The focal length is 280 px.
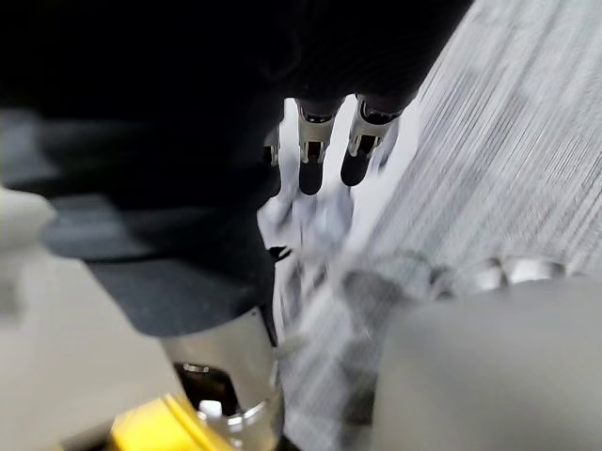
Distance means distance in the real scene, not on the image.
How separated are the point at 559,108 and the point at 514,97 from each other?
67 millimetres

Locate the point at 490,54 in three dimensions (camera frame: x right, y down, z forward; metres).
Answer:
(0.351, -0.321, 0.497)

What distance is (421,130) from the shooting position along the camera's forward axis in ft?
1.734

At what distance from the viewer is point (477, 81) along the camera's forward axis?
1.646 feet

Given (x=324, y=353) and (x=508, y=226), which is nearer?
(x=508, y=226)

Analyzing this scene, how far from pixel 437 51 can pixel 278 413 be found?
0.372 ft

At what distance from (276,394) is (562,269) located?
21.38 inches

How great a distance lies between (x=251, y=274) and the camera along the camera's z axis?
0.234 feet

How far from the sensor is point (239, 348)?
7.5cm

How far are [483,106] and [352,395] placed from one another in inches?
23.01

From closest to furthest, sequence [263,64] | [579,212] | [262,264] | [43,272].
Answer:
1. [263,64]
2. [262,264]
3. [43,272]
4. [579,212]

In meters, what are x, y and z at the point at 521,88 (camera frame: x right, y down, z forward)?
(0.388, -0.248, 0.475)

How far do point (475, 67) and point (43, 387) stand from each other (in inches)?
27.06

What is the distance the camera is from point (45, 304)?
11.8cm

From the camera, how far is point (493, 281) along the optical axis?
0.466 meters

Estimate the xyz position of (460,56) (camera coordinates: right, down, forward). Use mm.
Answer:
(308, -326, 516)

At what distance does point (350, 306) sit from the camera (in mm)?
556

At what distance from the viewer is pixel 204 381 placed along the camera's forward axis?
7.5 cm

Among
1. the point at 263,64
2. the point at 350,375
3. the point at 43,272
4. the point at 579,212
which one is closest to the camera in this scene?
the point at 263,64

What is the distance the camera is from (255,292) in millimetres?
74

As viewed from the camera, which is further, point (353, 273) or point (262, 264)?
point (353, 273)

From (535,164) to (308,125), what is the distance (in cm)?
51.0

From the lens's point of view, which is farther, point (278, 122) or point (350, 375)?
point (350, 375)
